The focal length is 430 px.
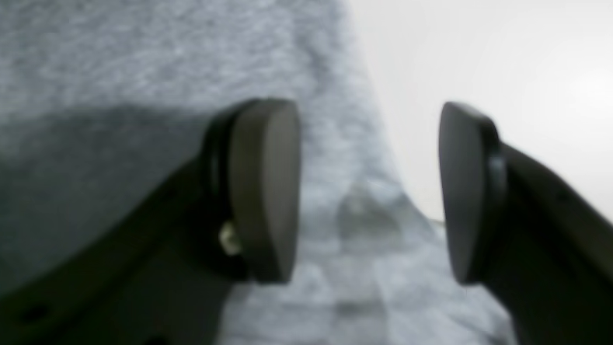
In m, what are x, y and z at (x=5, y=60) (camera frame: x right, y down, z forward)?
(-0.103, -0.039, 0.163)

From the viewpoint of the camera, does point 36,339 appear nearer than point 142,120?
Yes

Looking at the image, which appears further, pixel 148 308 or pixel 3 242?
pixel 3 242

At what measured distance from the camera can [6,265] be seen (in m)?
0.175

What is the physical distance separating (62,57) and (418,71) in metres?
0.130

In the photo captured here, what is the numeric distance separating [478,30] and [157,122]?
0.129 m

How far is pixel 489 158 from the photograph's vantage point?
0.264ft

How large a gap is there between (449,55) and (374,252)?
0.085 metres

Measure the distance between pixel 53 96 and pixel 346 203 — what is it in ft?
0.370

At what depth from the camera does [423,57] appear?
0.164m

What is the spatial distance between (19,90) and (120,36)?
0.129 feet

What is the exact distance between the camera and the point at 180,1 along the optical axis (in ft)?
0.534

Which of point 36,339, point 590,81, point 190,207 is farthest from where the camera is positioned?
point 590,81

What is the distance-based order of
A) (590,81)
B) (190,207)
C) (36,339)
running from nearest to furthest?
(36,339), (190,207), (590,81)

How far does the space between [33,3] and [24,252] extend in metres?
0.090

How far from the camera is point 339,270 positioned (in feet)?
0.568

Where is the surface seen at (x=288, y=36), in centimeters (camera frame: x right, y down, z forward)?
(-0.6, -5.2, 16.3)

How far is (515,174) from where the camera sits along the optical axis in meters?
0.081

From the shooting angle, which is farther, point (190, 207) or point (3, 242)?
point (3, 242)

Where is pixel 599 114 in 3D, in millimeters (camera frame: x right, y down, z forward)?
(124, -24, 164)

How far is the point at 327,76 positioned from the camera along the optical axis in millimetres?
164

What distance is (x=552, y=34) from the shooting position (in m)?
0.160

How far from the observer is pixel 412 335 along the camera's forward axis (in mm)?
177
